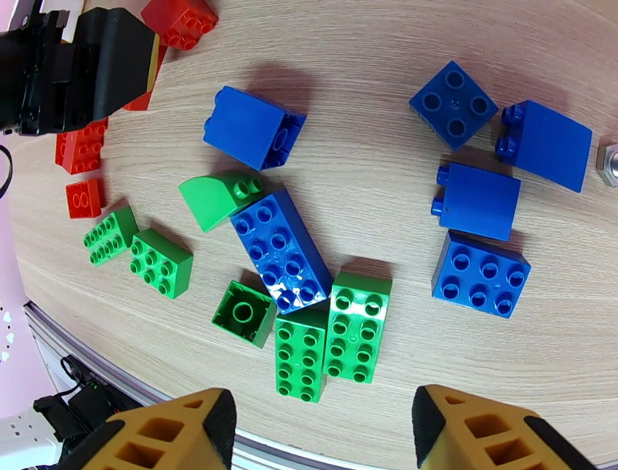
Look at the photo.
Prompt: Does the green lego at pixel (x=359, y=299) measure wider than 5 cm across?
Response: Nope.

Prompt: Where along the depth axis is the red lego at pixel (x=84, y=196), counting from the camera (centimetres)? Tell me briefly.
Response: That's 22.0 cm.

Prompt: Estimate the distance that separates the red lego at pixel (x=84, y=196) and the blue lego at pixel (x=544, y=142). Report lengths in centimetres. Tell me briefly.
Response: My estimate is 31.9 cm.

